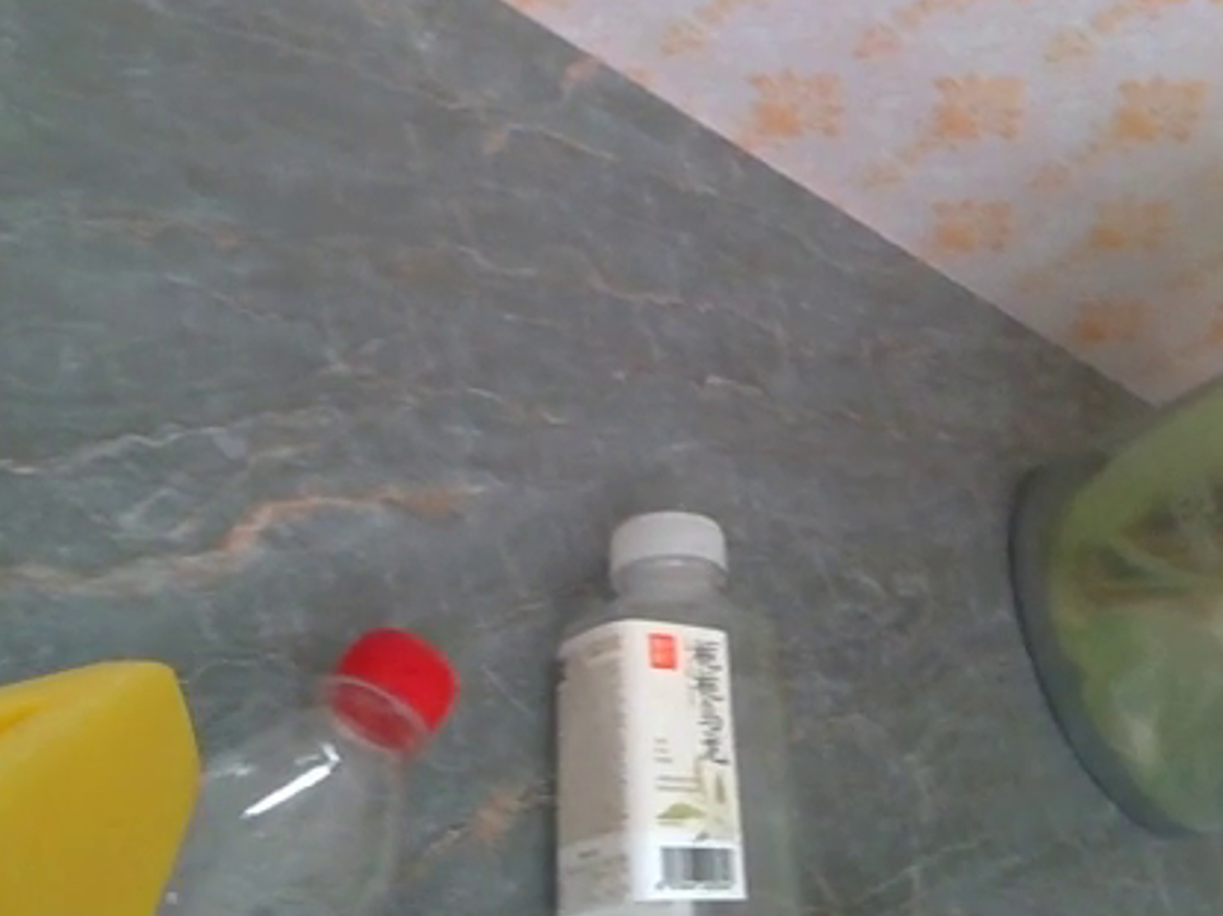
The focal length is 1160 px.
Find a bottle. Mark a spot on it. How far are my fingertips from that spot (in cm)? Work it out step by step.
Where the fingertips would meet: at (766, 723), depth ≈ 9.4 cm
Bottle: at (679, 873), depth ≈ 32.7 cm
Forward = object depth - fingertip depth = 32.7 - 9.4 = 23.3 cm
Right of the fingertips ≈ -2.2 cm
Down from the fingertips ≈ 12.9 cm
Straight-line distance = √(forward² + right² + down²) = √(23.3² + (-2.2)² + 12.9²) = 26.7 cm
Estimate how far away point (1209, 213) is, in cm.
67.0
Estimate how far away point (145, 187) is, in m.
0.36
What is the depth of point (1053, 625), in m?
0.59
